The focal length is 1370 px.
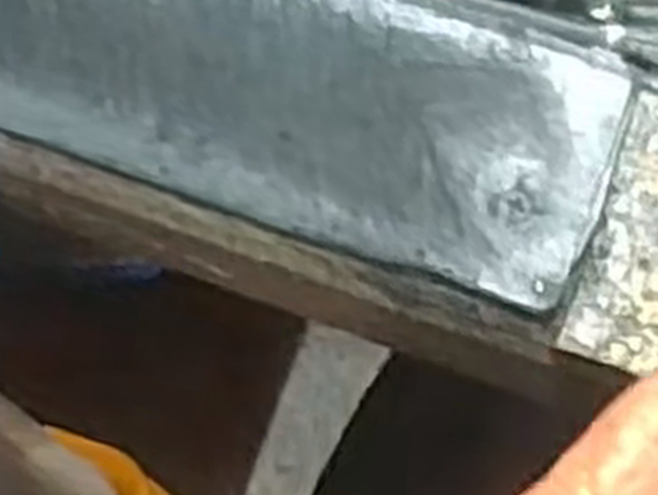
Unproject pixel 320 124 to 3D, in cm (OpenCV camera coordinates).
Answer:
(-0.2, -2.5, 28.1)

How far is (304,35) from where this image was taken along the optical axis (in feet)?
0.938

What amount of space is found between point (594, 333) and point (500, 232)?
0.094 feet

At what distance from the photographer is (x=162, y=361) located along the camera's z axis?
2.747 feet

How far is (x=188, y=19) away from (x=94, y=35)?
0.77 inches

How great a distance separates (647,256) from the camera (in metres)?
0.281

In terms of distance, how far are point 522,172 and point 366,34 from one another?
0.043 m

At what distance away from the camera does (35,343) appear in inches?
30.41

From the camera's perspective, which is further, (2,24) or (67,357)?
(67,357)

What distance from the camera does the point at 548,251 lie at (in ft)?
0.887

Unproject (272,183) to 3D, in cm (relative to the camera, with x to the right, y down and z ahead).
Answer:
(-1.1, -1.3, 27.5)

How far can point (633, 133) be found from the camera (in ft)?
0.953

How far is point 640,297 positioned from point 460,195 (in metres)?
0.043

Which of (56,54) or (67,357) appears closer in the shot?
(56,54)

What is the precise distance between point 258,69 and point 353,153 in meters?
0.027

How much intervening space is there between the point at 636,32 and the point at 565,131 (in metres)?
0.034

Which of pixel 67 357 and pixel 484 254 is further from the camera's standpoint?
pixel 67 357

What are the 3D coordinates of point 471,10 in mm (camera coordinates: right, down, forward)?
(30, -49, 288)

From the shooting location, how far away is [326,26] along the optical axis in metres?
0.286

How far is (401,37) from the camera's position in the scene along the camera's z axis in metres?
0.284

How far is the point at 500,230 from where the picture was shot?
27.1 centimetres
